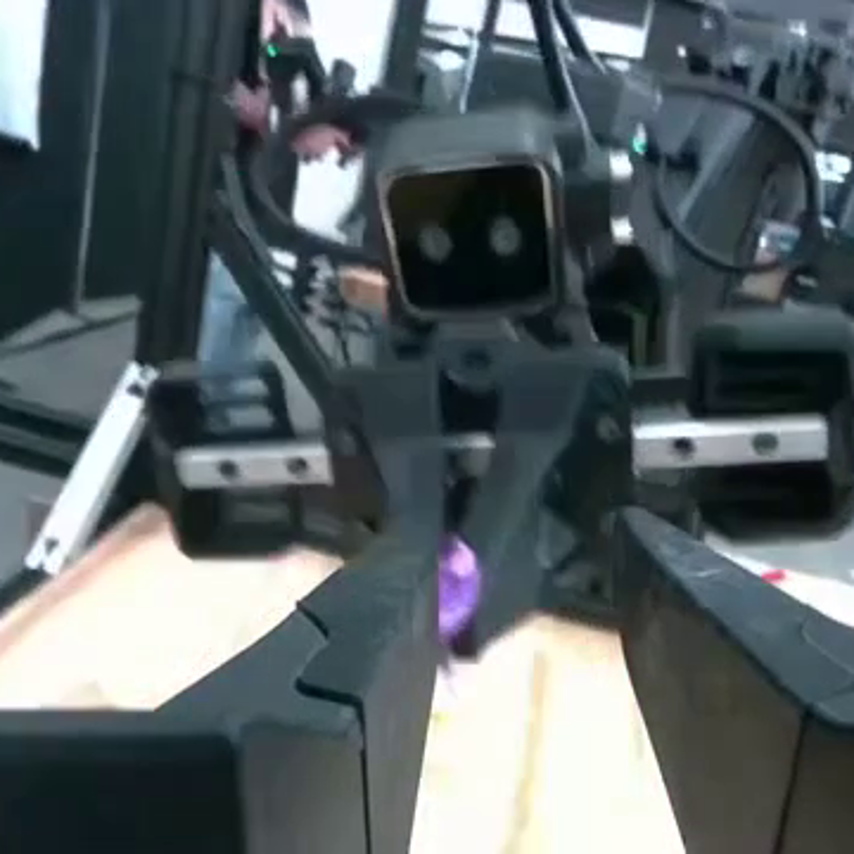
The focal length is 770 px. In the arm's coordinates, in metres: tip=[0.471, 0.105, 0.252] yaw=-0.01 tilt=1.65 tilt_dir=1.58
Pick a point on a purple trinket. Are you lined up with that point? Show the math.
Purple trinket: at (459, 582)
Where the gripper would land if lowered straight down: below the picture
Gap right in the picture ≈ -0.009 m
Gap up in the picture ≈ 0.015 m
Picture right, in the arm's axes = (cos(yaw), sin(yaw)) = (cos(-0.01), sin(-0.01)) = (1.000, -0.010)
Picture up, in the arm's axes = (-sin(yaw), cos(yaw)) = (0.010, 1.000)
Move = gap right × picture right + gap up × picture up = -0.009 × (1.000, -0.010) + 0.015 × (0.010, 1.000) = (-0.009, 0.015) m
New position = tip + move = (0.471, 0.105) + (-0.009, 0.015) = (0.462, 0.120) m
Length of the move = √((-0.009)² + 0.015²) = 0.017 m
Lined up (within 0.02 m)? 0.017 < 0.02, so yes
